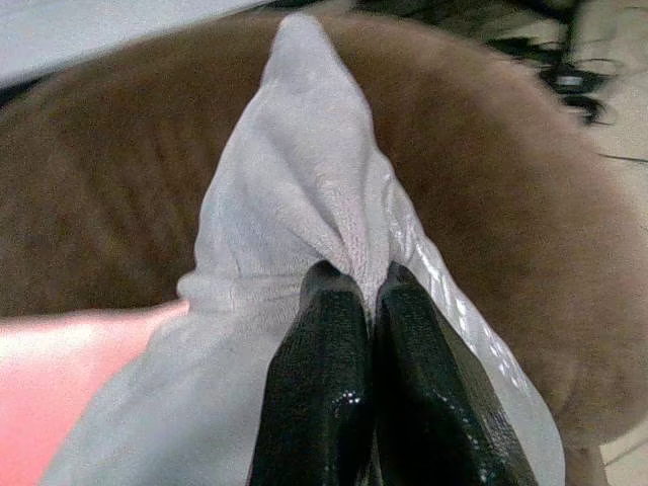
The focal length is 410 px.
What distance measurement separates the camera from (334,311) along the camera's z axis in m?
0.070

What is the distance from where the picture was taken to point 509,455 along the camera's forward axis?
5.6cm

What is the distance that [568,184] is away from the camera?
0.376 meters

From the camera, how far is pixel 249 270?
0.402 ft

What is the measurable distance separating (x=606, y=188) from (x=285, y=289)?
1.267 ft

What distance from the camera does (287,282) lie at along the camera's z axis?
10.8cm

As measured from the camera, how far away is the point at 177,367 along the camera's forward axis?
0.389 feet

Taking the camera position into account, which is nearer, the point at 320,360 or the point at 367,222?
the point at 320,360

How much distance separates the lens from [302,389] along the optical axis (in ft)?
0.193

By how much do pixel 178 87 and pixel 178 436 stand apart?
0.485m

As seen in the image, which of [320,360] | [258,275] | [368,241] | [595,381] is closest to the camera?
[320,360]

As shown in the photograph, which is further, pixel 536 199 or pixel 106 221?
pixel 106 221

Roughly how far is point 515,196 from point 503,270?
0.070m

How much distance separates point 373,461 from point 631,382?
1.255 ft

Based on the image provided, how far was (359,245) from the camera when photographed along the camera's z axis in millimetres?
88

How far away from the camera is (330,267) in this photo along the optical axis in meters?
0.090

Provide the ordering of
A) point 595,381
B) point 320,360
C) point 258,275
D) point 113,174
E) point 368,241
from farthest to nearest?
1. point 113,174
2. point 595,381
3. point 258,275
4. point 368,241
5. point 320,360

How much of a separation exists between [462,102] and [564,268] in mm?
194

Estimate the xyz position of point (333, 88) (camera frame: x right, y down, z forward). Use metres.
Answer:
(0.004, -0.049, 0.134)

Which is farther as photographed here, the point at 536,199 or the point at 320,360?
the point at 536,199

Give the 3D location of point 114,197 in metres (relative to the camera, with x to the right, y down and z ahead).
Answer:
(-0.264, -0.052, 0.523)

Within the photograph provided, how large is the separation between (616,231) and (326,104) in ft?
1.144

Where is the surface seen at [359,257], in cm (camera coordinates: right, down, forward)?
(0.8, 0.4, 8.7)
